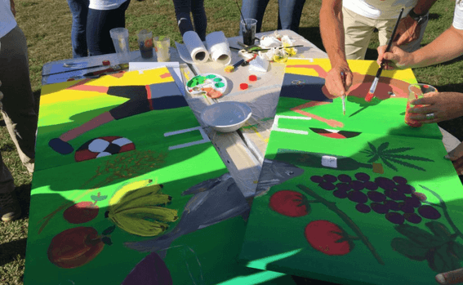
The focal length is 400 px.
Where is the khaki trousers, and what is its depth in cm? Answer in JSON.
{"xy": [365, 32], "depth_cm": 166.4}
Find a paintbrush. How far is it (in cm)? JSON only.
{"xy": [382, 64], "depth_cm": 126.5}
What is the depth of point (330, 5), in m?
1.488
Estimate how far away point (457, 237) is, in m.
0.830
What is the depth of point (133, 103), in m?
1.267
